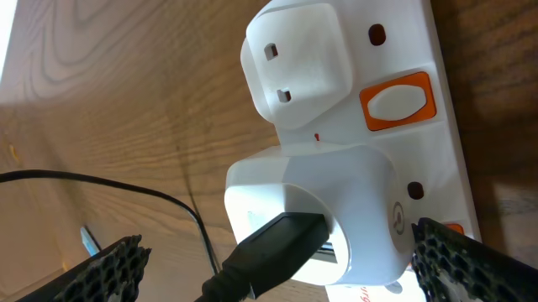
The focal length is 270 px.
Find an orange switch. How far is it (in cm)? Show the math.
Position in the image: (396, 102)
Opposite edges: (392, 80), (404, 124)
Size in the image = √((404 - 392)² + (124 - 80)²) = 46 px
True size ≈ 1.5 cm
Distance from the camera = focal length · true size / size in the image = 270 · 1.5 / 46 = 8.8 cm
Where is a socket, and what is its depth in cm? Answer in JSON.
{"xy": [424, 50], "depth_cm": 8.4}
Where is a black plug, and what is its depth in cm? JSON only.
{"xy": [277, 247], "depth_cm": 6.6}
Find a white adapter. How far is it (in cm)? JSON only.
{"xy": [337, 201], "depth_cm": 7.6}
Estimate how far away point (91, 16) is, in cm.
25.7
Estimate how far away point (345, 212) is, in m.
0.076
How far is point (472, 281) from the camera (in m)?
0.064
